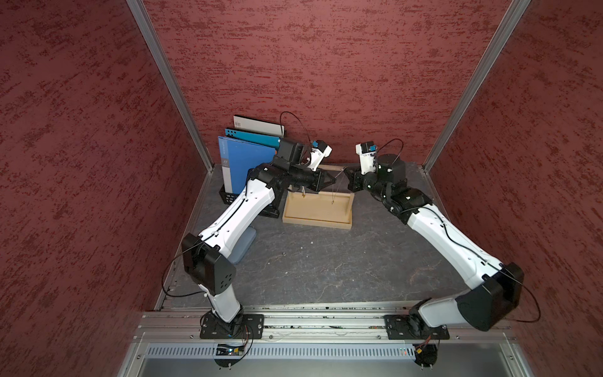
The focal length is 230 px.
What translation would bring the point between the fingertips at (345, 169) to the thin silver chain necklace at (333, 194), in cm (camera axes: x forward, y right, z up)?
16.9, -2.2, -9.0
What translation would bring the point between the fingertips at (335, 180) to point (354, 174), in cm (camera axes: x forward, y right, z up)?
-8.2, 4.5, 1.7
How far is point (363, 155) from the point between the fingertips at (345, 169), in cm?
11.0
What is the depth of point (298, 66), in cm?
86.2
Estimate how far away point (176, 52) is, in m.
0.832
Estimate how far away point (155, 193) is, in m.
0.832
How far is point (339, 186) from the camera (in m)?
1.149
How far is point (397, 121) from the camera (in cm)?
105.6
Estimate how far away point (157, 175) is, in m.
0.842
